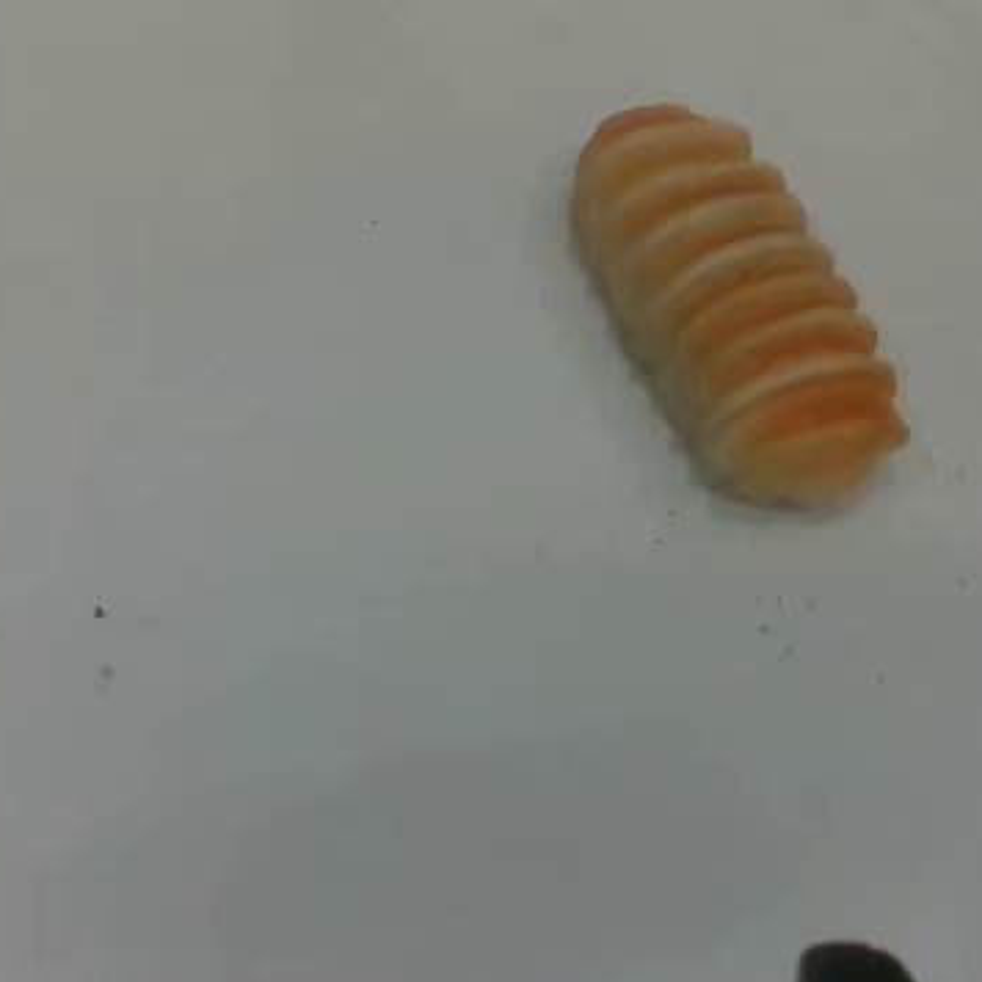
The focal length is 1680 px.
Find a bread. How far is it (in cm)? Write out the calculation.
Position in the image: (751, 343)
Edges: (639, 361), (825, 248)
Apparent span = sqrt((825 - 639)^2 + (361 - 248)^2) = 218 px
Physical span ≈ 6.3 cm
Depth = focal length * physical span / apparent span = 1680 * 6.3 / 218 = 48.6 cm
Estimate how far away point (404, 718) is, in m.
0.471
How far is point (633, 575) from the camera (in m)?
0.490
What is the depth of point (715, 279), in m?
0.488
